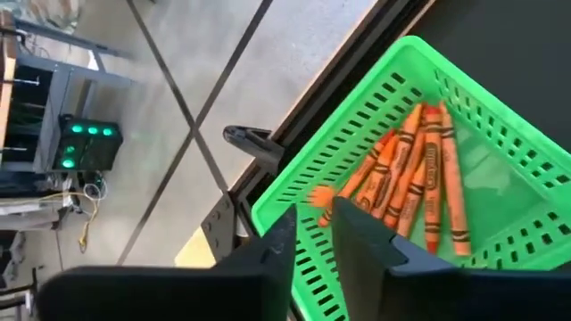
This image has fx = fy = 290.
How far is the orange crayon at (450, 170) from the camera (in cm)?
16.8
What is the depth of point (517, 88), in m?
0.156
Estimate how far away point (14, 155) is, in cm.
257.3
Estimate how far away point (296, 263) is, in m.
0.065
